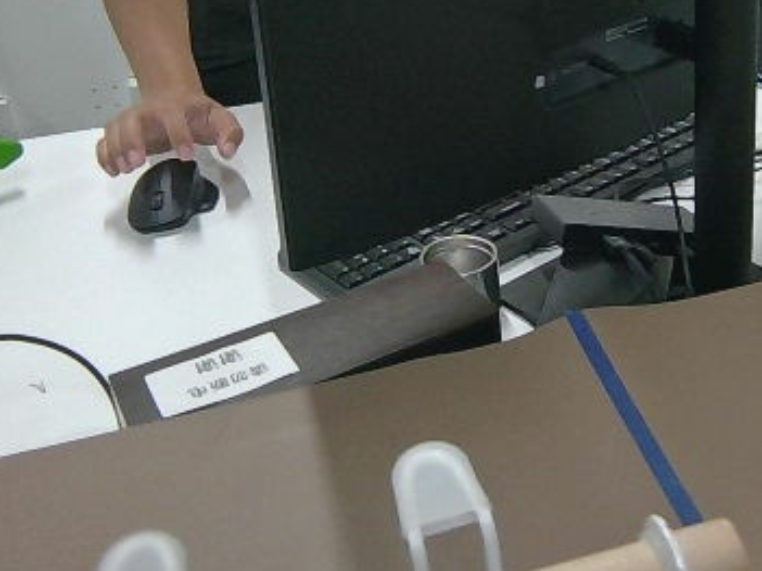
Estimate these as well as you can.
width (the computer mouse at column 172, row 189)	0.08 meters.
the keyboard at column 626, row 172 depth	0.90 meters.
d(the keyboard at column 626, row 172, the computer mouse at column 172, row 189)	0.41 meters.
